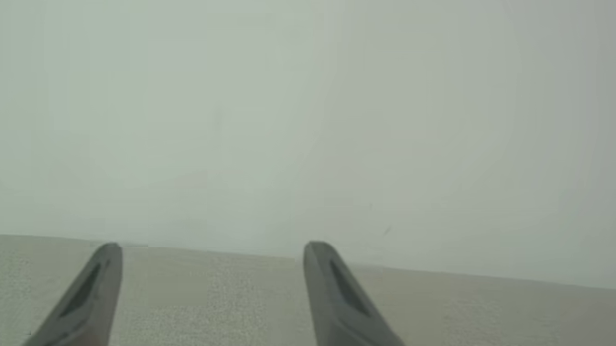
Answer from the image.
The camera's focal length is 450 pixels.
What's the straight distance from the point at (613, 174) over to the point at (127, 337)?
A. 72.9 centimetres
B. 37.9 centimetres
=> A
For this photo, is the point at (248, 298) or the point at (446, 254) closer to the camera?
A. the point at (446, 254)
B. the point at (248, 298)
=> B
Distance, the point at (446, 254) to the point at (611, 152)?
A. 115.1 centimetres
B. 26.3 centimetres
C. 55.1 centimetres
=> B
Compared with the point at (613, 174), is the point at (152, 48) farther from the camera?
A. No
B. Yes
=> A
How far from the point at (248, 298) is the point at (152, 48)?
A. 20.9 centimetres
B. 37.5 centimetres
=> B
Tell me if the point at (174, 280) is beyond 24 centimetres from the camera.
A. No
B. Yes
=> B
Tell me the distance between the camera and the point at (127, 337).
A. 18.5 centimetres
B. 30.8 centimetres
C. 11.1 centimetres
D. 6.6 centimetres
=> B
What depth would a depth sensor at the camera report for the point at (611, 152)?
A. 25.9 centimetres
B. 73.5 centimetres
C. 43.6 centimetres
=> B
